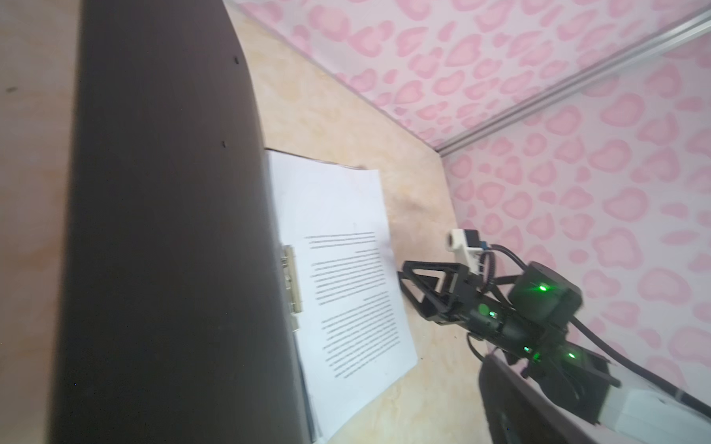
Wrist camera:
depth of the spot at pixel (560, 18)
1: 960 mm
2: 503 mm
2: 503 mm
Need depth of the spot at pixel (591, 256) from the camera.
1: 634 mm
2: 347 mm
3: 1158 mm
4: 190 mm
1: 634 mm
closer one? the spot at pixel (565, 435) / the spot at pixel (503, 131)
1: the spot at pixel (503, 131)
2: the spot at pixel (565, 435)
2: the spot at pixel (565, 435)
